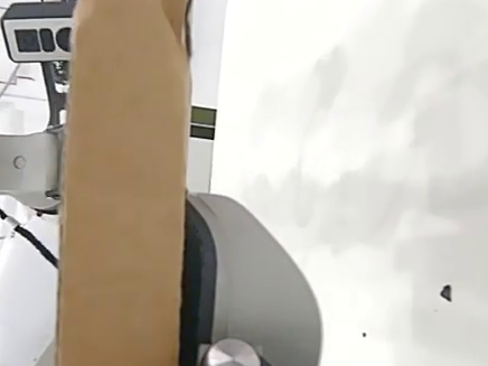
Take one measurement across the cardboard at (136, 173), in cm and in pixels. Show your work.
True size ≈ 2.1 cm
Edges: (63, 172), (185, 174)
Size in the image = sqrt((185 - 63)^2 + (174 - 172)^2) = 122 px
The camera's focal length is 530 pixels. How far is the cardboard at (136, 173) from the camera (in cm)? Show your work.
Distance from the camera = focal length * true size / size in the image = 530 * 2.1 / 122 = 9.1 cm
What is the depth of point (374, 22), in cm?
34.2
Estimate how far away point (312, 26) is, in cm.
43.7
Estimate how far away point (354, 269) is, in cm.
34.8
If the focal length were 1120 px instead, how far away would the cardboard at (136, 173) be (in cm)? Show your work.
Distance from the camera = focal length * true size / size in the image = 1120 * 2.1 / 122 = 19.3 cm
